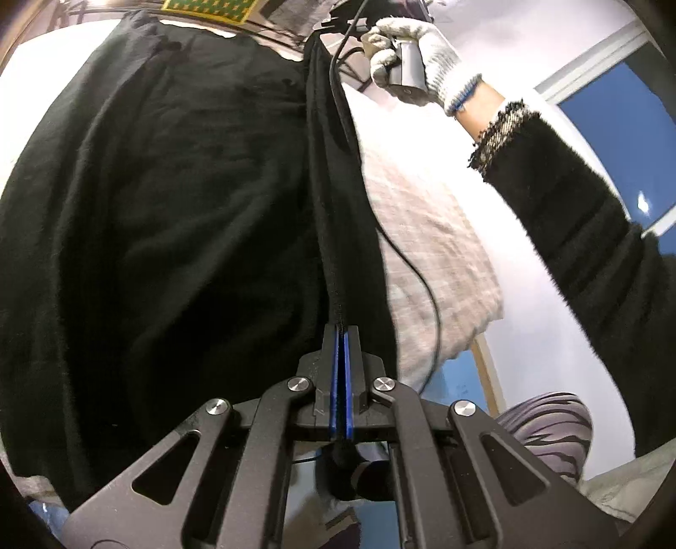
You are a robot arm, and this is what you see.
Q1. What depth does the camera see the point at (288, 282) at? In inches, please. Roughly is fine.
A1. 7

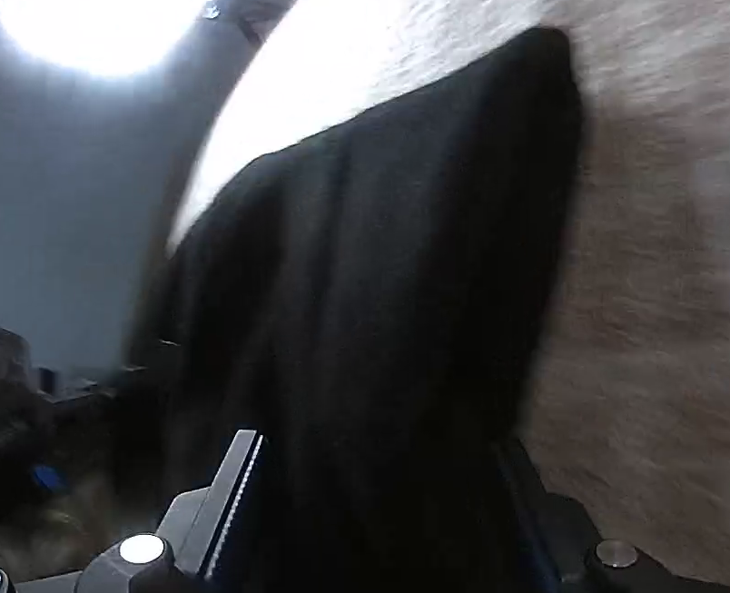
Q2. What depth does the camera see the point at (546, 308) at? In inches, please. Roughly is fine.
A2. 5

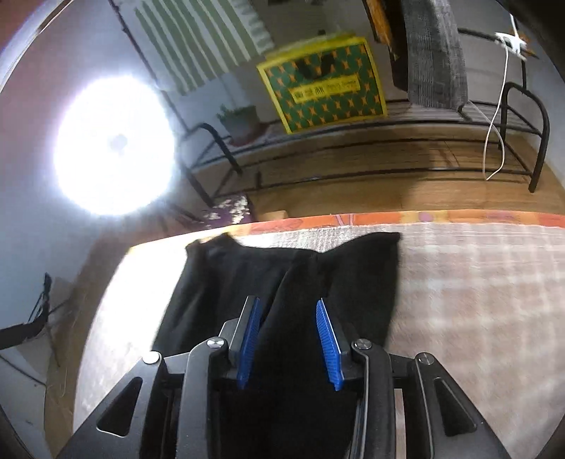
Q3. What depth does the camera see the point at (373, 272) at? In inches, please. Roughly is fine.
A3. 7

